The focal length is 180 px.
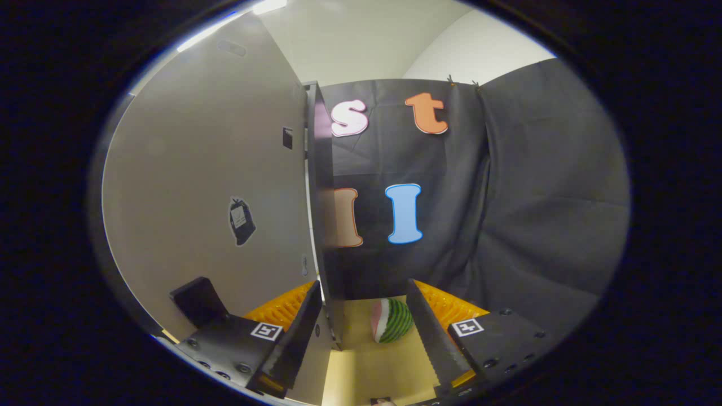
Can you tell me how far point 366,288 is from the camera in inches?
33.92

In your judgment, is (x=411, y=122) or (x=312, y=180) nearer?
(x=312, y=180)

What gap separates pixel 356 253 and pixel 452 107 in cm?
90.8

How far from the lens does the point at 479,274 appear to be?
2.383 feet

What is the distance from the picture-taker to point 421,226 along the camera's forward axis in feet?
2.556

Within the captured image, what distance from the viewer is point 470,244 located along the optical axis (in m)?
0.754

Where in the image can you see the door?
(214, 186)

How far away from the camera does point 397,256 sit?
0.816 m

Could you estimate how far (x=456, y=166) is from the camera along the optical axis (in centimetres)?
70.4

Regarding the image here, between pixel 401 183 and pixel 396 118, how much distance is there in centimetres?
34.1

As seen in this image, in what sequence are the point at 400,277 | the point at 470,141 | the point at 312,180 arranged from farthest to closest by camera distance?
the point at 400,277 > the point at 470,141 > the point at 312,180

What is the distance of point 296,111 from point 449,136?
66.4cm

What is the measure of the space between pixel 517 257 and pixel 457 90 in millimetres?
903

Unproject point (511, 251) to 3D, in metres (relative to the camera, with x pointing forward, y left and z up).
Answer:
(0.563, -0.597, -0.194)

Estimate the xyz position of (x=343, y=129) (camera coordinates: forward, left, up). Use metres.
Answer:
(0.762, 0.102, 0.418)

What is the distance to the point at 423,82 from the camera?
0.665 m

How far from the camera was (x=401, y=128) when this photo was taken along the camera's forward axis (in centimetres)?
72.5

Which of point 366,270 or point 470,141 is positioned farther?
point 366,270
